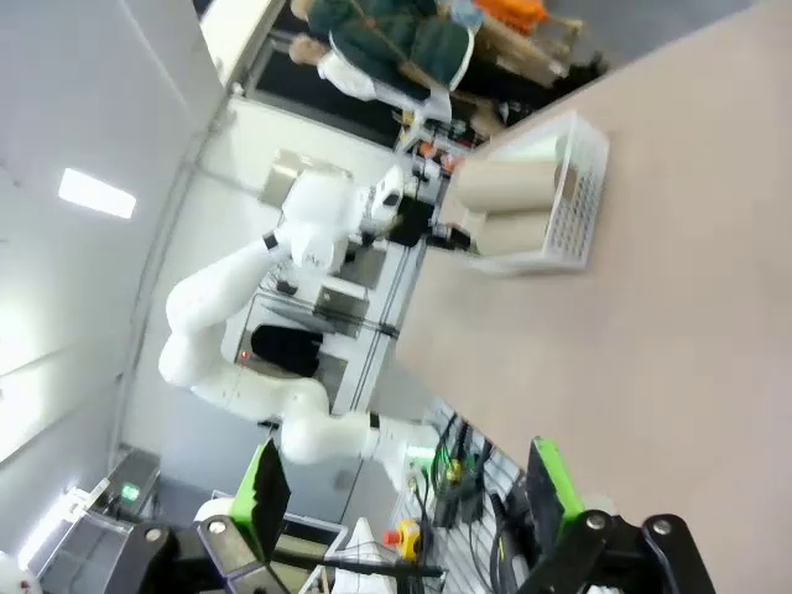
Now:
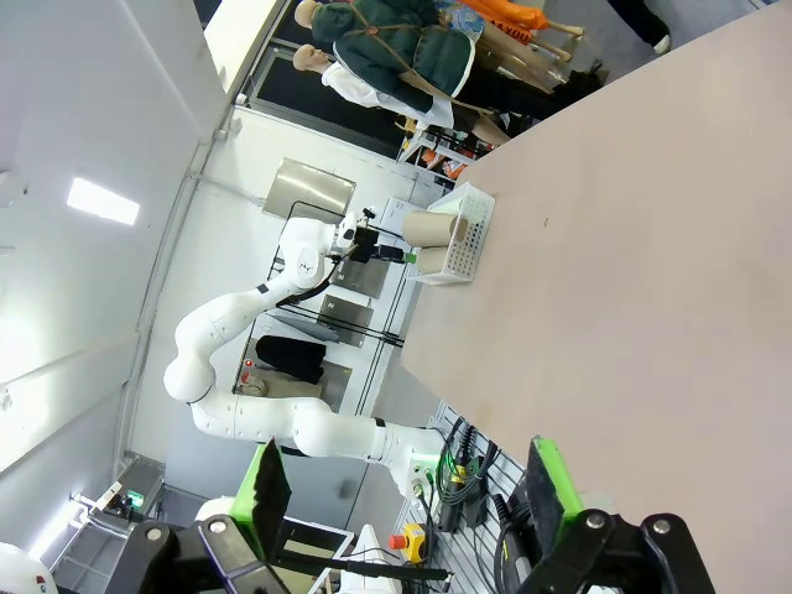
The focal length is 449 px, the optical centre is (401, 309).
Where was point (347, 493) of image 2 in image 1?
[342, 484]
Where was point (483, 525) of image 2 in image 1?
[479, 521]
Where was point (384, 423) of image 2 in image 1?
[378, 419]
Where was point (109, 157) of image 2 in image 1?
[104, 149]
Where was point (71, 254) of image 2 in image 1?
[65, 246]
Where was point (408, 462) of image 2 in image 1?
[403, 457]
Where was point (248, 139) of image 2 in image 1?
[244, 130]
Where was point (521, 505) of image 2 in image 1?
[519, 503]
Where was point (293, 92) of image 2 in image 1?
[290, 84]
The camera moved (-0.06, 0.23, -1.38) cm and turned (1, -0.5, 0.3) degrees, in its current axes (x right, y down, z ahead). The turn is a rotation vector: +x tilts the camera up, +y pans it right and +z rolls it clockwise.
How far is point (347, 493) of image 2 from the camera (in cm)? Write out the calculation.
Same point in image 1: (342, 484)
Lens distortion: too large to triangulate
Depth ≈ 409.8 cm
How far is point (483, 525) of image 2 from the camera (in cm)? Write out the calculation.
Same point in image 1: (479, 521)
Lens distortion: too large to triangulate
Depth ≈ 82.6 cm
